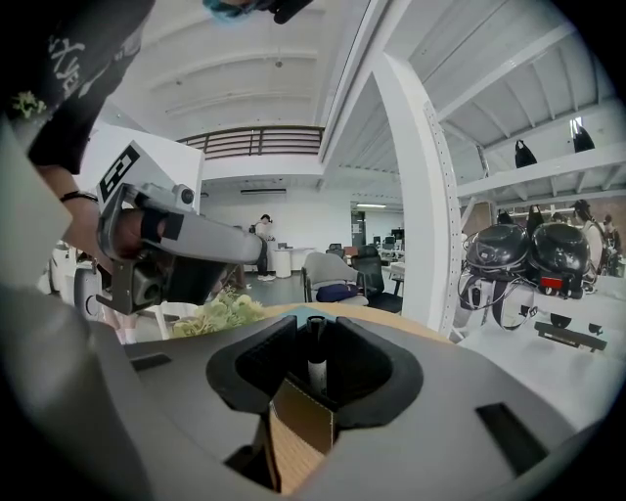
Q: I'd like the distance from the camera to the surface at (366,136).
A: 2.03 m
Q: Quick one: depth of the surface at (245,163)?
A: 2.80 m
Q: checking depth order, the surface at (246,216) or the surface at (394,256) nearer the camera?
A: the surface at (246,216)
